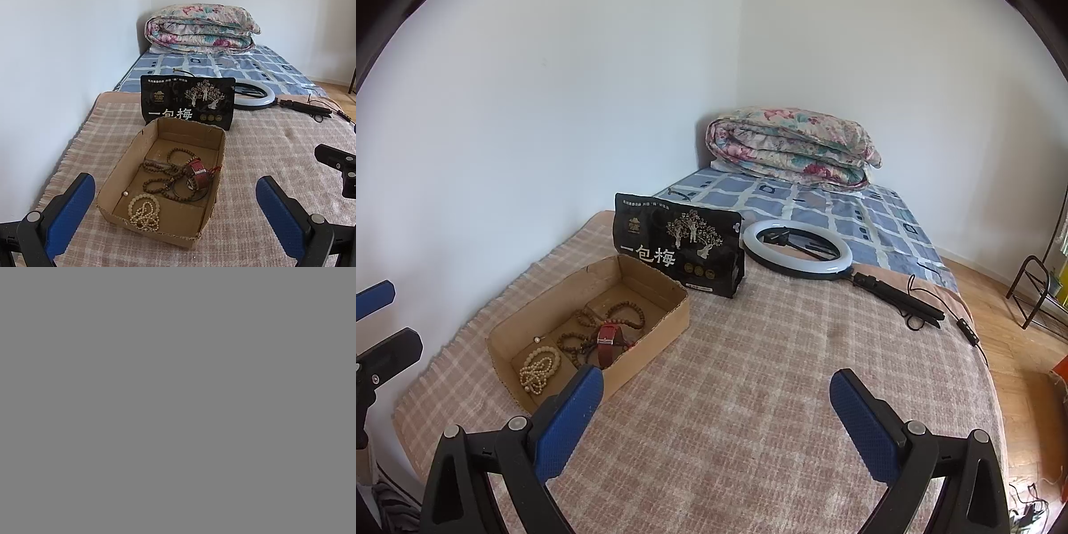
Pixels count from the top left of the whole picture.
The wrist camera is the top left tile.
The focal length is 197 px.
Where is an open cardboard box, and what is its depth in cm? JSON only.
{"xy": [112, 190], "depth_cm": 31.8}
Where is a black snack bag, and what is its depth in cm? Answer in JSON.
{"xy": [188, 106], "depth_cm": 49.9}
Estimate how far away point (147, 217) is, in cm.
29.5
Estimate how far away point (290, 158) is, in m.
0.415
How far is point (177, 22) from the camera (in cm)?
111.2
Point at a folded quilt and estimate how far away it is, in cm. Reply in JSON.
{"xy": [200, 28], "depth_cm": 113.9}
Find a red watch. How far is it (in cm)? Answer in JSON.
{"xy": [198, 172], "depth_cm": 32.8}
